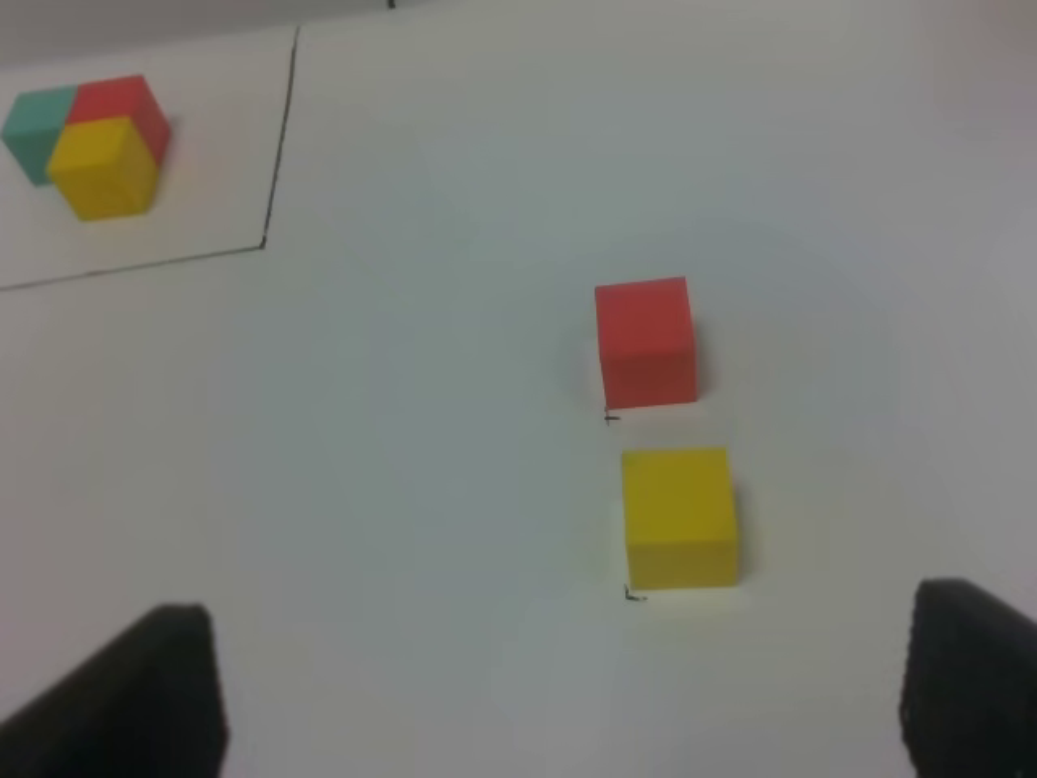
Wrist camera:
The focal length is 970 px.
As the camera sees it, how much left or right, up or down, and forward or back does the yellow cube at (678, 498) need to travel to get to the red block at (645, 333)?

left 0.5 centimeters, up 6.4 centimeters, forward 4.9 centimeters

Is the red block at (645, 333) too wide to fit in a gripper that opens to 6.8 centimeters?

no

Is the 5 centimeters finger gap too small to fit the yellow cube at (678, 498)?

no

